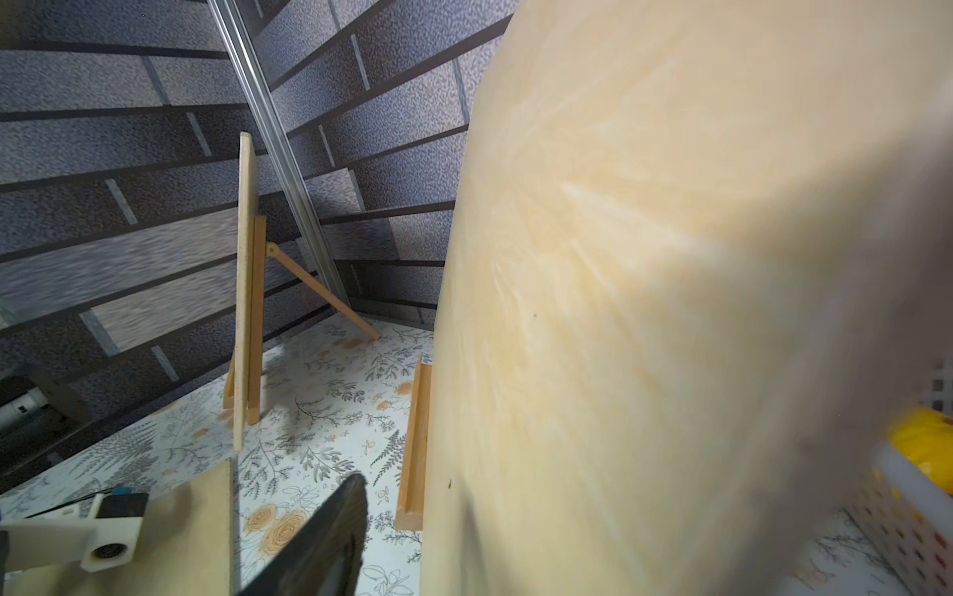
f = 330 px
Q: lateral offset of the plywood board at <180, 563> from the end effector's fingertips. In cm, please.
Left: 27.8 cm.
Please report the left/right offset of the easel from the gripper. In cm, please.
Left: 28.6 cm.
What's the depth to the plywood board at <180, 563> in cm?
Approximately 30.6 cm.
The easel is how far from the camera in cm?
Approximately 39.7 cm.
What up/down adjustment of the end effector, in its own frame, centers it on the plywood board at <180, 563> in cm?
Down: 25.1 cm.
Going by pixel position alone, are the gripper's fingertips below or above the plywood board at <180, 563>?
Above.
